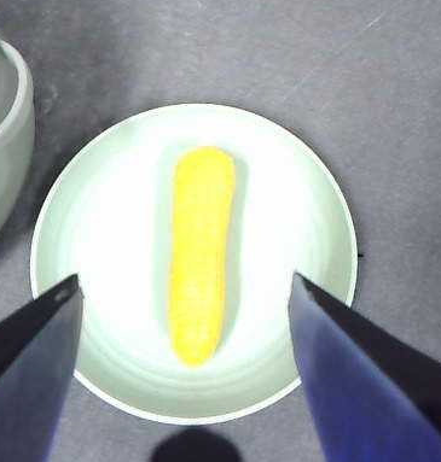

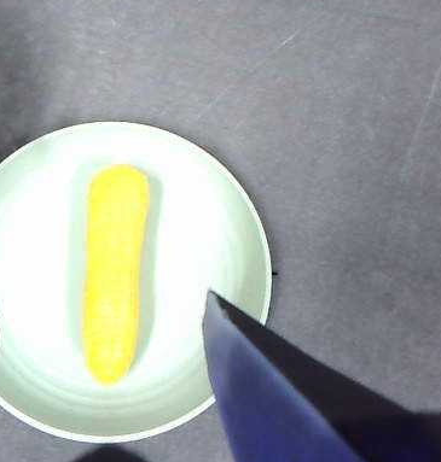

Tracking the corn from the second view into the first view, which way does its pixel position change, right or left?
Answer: right
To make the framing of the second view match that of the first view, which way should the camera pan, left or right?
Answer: left
